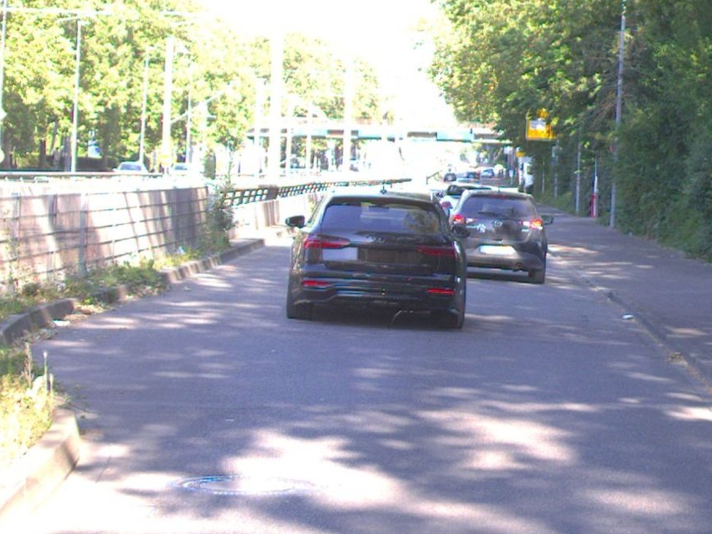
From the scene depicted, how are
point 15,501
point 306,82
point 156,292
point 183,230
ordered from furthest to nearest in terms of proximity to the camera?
point 306,82
point 183,230
point 156,292
point 15,501

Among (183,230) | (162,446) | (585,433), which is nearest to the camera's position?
(162,446)

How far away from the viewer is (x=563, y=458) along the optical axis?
52.2 feet

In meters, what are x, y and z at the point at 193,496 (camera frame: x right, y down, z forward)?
(-0.79, 1.11, 13.68)

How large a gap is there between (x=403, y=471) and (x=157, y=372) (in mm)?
6964

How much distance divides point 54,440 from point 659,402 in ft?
25.2

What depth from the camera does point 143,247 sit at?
35.9 m

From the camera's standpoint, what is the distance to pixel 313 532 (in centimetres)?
1224

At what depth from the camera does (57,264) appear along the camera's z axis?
28696 millimetres

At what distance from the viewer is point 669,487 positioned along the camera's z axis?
47.1 feet

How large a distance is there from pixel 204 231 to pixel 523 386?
73.6 ft

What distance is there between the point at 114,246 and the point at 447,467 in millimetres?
17912

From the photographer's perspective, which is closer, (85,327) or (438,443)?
(438,443)

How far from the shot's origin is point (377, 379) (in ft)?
71.1

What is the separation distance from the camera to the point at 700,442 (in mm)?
17082

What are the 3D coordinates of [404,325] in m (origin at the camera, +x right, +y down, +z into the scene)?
(0.52, 0.61, 29.63)

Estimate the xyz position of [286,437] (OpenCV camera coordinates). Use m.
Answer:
(-0.41, 1.00, 16.57)

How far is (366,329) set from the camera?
28725 mm

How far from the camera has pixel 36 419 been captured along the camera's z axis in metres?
15.1

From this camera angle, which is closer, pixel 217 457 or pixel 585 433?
pixel 217 457

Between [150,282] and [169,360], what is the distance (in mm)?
10149

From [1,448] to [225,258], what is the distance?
94.6ft
